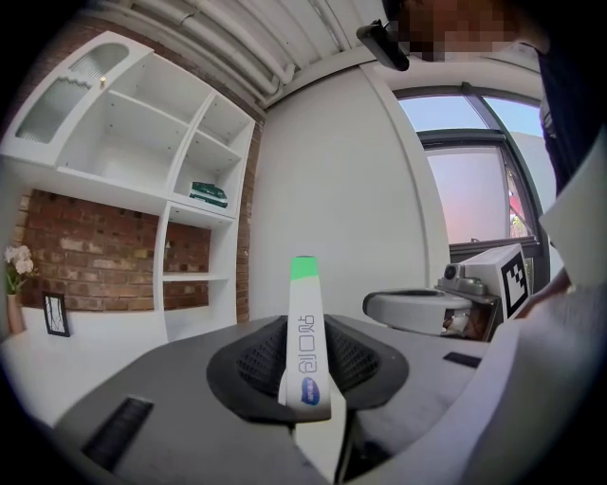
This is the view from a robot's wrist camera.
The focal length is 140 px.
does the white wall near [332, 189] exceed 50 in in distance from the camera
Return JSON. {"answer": false}
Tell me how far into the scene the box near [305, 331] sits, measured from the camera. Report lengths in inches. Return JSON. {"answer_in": 3.4}
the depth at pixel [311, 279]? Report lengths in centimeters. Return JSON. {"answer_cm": 11.1}
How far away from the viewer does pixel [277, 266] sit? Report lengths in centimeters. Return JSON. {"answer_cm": 89.1}
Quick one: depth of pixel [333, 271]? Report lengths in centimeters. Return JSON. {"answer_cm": 70.2}
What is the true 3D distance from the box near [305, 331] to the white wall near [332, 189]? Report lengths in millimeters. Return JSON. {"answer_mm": 780}
